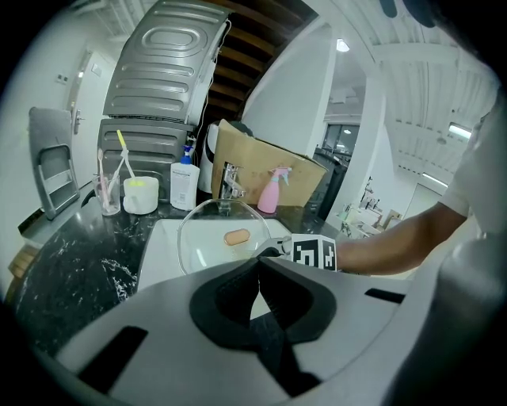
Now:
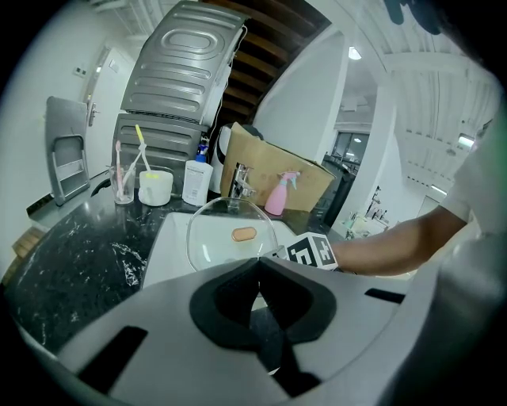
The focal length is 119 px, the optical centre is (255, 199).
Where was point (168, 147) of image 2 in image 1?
[153, 150]
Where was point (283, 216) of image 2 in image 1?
[277, 213]
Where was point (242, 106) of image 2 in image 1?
[230, 102]
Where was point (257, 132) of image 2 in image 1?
[245, 128]
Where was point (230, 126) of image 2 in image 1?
[217, 123]
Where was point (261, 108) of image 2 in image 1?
[249, 103]
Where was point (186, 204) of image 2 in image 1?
[175, 209]
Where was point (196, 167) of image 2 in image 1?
[182, 170]
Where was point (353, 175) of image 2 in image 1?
[345, 167]
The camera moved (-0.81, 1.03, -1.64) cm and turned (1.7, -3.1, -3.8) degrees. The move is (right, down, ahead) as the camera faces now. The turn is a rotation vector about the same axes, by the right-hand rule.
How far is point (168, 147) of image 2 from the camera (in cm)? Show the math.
Same point in image 1: (153, 150)
Lens distortion: too large to triangulate
Depth ≈ 51.8 cm
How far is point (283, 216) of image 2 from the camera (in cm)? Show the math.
Same point in image 1: (277, 213)
Lens distortion: small
Corrected for the turn = (277, 213) rotated by (-1.7, 3.1, 3.8) degrees = (283, 218)
Parallax in y = 218 - 216 = 2 px, too small to triangulate
Depth ≈ 55.4 cm
